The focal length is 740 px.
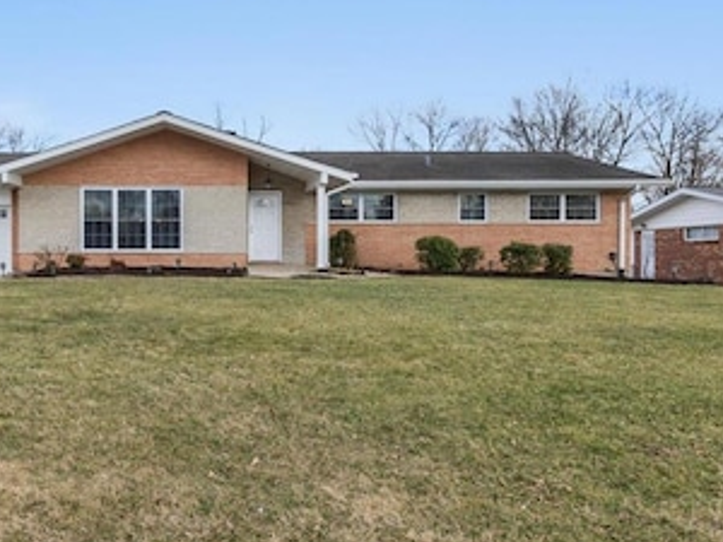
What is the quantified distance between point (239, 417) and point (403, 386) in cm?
154

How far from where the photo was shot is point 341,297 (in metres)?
11.4

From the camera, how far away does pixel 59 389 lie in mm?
5659

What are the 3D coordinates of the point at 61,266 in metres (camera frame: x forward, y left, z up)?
(18.19, 7.73, 0.13)

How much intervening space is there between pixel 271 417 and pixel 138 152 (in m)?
14.6

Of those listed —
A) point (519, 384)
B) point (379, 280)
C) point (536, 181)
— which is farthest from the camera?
point (536, 181)

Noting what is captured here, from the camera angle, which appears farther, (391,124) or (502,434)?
(391,124)

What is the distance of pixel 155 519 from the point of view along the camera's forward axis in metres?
3.74

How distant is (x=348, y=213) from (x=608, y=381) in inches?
706

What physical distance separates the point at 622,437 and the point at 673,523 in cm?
123

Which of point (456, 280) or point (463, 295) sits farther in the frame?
point (456, 280)

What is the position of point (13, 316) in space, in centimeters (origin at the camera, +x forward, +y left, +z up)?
(872, 435, -57)

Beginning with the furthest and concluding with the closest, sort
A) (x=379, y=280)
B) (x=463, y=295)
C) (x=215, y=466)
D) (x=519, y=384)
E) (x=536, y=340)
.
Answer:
(x=379, y=280) > (x=463, y=295) > (x=536, y=340) > (x=519, y=384) > (x=215, y=466)

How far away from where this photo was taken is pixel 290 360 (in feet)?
23.0

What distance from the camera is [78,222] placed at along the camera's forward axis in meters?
18.5

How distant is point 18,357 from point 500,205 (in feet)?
65.3

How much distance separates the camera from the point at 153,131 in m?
18.3

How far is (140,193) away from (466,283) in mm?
8580

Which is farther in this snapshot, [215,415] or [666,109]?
[666,109]

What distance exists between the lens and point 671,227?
97.7ft

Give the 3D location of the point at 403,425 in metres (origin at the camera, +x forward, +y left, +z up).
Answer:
(5.41, -0.27, -1.10)

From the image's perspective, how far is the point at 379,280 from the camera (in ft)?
51.2

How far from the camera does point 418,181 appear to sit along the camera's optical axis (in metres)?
24.0
